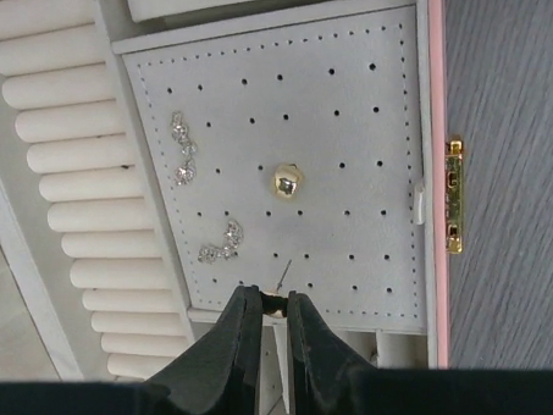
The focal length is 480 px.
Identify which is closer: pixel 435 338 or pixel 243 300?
pixel 243 300

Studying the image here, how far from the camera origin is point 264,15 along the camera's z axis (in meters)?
0.141

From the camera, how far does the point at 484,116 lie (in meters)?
0.204

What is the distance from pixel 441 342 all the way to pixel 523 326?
100 mm

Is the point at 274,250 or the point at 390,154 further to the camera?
the point at 274,250

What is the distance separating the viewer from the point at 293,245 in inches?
6.67

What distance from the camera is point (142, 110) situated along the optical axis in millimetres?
170

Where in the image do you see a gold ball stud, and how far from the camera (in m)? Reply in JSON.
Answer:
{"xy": [286, 181], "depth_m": 0.159}

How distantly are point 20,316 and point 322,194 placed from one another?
0.520 feet

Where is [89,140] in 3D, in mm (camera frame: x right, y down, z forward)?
(-74, -26, 191)

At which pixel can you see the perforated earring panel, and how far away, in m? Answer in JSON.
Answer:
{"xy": [357, 89], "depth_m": 0.141}

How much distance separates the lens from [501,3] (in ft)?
0.611

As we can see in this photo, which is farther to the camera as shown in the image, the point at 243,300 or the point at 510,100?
the point at 510,100

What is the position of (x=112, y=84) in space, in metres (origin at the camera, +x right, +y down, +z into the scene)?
(-0.055, -0.041, 0.165)

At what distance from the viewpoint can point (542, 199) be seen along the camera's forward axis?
0.209 meters

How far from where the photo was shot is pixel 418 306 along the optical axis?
0.525ft

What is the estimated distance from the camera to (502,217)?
0.714 feet

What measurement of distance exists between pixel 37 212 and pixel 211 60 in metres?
0.111

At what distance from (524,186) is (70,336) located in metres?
0.220
